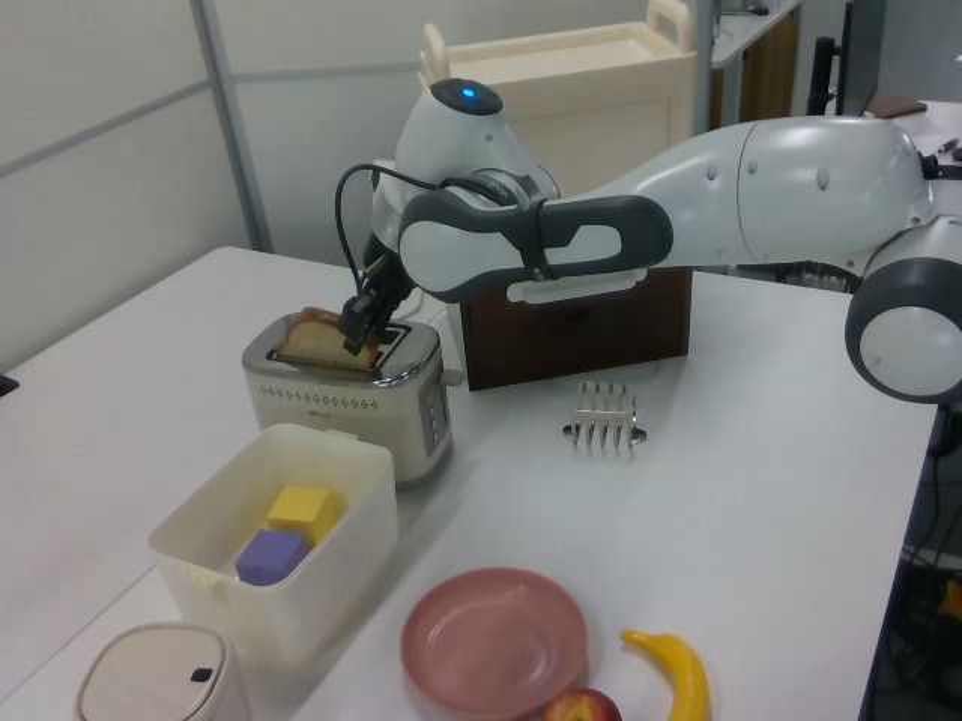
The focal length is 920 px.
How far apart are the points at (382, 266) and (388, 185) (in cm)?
9.4
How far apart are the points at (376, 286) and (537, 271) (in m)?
0.280
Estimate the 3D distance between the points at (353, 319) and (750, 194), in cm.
47.1
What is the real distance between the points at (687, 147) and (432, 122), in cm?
24.5
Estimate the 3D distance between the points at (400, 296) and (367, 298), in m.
0.064
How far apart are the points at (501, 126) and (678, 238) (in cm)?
22.7
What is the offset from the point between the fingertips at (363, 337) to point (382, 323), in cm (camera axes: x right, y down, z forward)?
2.3, -1.6, 0.6
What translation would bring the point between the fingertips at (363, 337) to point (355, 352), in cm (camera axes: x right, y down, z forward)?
-0.6, 1.8, -2.5
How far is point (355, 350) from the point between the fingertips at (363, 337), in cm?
3.1
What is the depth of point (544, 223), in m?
0.735
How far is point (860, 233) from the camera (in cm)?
64.8
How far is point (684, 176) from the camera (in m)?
0.697
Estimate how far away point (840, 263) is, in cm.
69.2
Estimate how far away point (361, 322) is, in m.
0.990
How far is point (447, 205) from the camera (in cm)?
78.2
